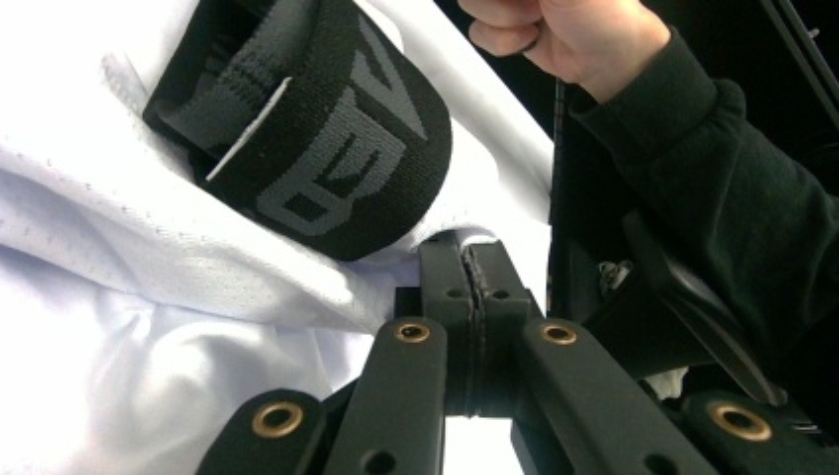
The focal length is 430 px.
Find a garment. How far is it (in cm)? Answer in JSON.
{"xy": [739, 200], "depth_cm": 28.6}
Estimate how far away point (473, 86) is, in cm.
34.7
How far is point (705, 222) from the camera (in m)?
0.291
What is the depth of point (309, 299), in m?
0.101
